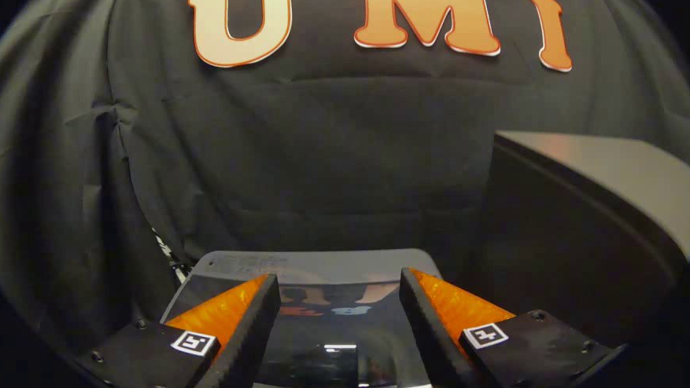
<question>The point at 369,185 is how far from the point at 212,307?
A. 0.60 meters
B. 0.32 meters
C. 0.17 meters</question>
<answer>A.</answer>
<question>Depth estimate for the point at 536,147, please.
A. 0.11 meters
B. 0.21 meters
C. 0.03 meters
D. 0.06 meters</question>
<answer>B.</answer>
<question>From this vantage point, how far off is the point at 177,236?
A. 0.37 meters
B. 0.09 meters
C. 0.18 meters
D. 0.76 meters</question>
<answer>D.</answer>
